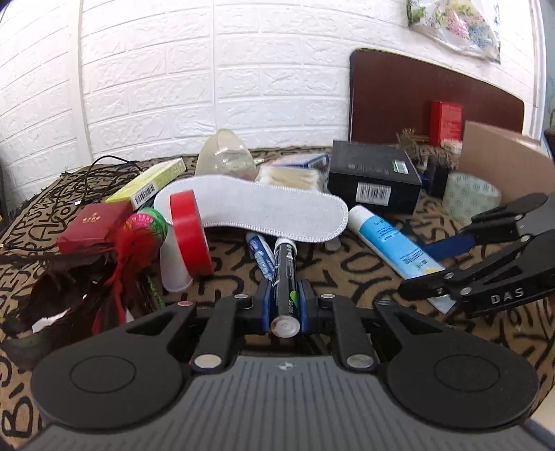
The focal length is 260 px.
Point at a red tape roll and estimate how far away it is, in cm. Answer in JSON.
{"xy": [187, 227], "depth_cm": 17.1}
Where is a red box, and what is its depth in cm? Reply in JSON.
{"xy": [446, 118], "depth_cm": 56.8}
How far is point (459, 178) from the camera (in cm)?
32.1
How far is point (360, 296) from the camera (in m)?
0.186
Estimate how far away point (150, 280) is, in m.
0.183
